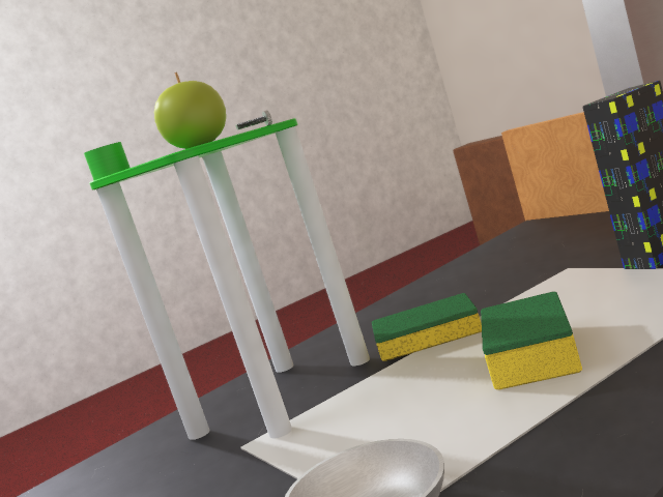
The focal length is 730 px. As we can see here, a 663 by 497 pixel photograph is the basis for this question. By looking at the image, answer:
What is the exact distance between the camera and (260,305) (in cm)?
82.0

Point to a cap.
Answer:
(107, 161)

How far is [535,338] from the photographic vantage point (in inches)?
23.12

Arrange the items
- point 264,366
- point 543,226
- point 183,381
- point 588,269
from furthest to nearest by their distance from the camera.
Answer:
point 543,226 > point 588,269 > point 183,381 > point 264,366

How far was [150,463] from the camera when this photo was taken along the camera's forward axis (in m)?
0.691

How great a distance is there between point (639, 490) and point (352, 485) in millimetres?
184

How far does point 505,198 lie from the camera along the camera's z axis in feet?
7.889

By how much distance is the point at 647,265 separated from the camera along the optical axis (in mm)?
781

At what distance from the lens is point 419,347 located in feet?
2.476

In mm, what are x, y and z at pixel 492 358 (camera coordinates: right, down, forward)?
(132, 90, 597)

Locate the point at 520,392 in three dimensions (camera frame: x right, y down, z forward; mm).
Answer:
(152, 116, 586)

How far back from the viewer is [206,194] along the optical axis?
0.619m

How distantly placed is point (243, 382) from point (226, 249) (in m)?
0.267

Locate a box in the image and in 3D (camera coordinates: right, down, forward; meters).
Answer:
(641,175), at (0.325, -0.077, 0.766)

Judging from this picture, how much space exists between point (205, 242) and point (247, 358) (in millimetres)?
108

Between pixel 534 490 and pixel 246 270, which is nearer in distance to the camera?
pixel 534 490

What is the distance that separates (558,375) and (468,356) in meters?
0.120

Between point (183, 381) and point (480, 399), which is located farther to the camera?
point (183, 381)

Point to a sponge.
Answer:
(528, 341)

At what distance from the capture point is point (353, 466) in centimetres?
50.9
